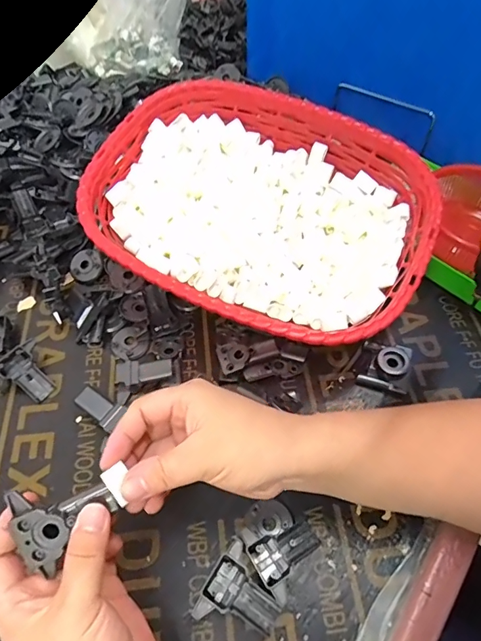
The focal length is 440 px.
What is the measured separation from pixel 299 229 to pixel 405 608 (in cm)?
36.8

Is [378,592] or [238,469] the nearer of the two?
[238,469]

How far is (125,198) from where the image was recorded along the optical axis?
47.7 centimetres

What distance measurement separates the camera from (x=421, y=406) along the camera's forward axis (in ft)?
1.08

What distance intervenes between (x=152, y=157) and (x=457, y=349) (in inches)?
15.69

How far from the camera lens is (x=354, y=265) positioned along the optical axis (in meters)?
0.47

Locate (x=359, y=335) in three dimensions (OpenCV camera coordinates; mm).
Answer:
(104, 14, 384)

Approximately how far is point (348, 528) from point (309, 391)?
0.13m

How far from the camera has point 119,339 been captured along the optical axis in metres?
0.47

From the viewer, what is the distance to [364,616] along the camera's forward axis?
33.0 cm

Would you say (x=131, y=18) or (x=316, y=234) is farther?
(x=131, y=18)

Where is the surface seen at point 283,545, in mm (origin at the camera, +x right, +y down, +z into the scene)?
(35, 180, 351)

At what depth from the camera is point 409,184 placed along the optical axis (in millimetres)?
471

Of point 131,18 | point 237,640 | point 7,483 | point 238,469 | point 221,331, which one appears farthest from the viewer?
point 131,18

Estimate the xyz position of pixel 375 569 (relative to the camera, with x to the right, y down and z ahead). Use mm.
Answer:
(107, 197, 348)

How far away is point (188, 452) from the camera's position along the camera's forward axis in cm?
27.6

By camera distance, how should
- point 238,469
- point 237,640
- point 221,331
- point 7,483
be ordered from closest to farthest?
point 238,469
point 237,640
point 7,483
point 221,331

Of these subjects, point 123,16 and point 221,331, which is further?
point 123,16

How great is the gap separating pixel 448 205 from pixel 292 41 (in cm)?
33.0

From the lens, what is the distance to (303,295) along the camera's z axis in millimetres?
473

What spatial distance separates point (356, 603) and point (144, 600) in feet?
0.53

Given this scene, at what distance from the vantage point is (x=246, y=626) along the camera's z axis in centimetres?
32.2

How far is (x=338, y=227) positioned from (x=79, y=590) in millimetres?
408
